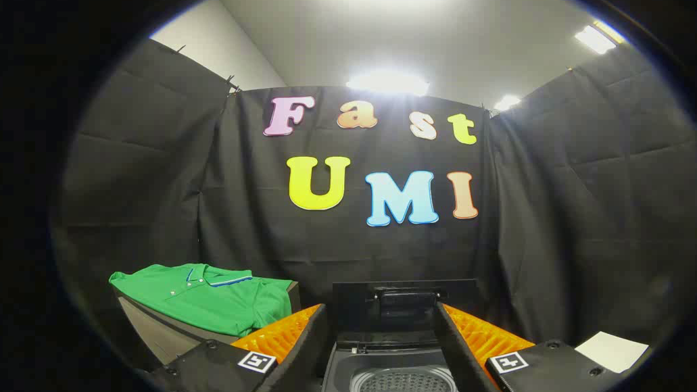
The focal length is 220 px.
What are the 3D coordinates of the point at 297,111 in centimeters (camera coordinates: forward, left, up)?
(121.3, 32.1, 57.5)

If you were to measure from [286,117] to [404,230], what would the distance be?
979 millimetres

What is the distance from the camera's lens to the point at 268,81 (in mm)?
2065

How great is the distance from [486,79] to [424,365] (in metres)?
3.324

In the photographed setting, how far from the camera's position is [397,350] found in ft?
1.432

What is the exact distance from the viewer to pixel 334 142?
118.3 cm

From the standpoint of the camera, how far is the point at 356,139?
3.914 ft

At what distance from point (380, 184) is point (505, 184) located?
2.218 feet

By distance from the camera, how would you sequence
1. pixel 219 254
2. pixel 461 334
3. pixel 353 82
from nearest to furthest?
1. pixel 461 334
2. pixel 219 254
3. pixel 353 82

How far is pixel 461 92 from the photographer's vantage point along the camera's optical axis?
2541 mm

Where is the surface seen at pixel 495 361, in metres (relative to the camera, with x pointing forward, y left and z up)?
(0.046, -0.054, -0.072)

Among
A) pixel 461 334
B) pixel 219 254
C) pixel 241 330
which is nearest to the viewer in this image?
pixel 461 334

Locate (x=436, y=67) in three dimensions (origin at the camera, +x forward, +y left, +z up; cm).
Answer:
(216.7, -97.5, 190.1)

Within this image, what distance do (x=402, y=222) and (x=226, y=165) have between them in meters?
0.972

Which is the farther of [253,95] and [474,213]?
[253,95]

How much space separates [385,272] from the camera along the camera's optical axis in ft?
3.184

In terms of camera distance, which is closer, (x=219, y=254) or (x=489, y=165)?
(x=219, y=254)

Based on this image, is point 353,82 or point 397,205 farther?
point 353,82

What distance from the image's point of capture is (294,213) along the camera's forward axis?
1.047 meters

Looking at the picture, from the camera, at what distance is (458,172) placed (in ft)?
3.661

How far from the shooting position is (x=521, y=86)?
6.539 feet

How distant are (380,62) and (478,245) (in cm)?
255.4

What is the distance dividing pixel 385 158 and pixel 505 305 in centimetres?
109.2
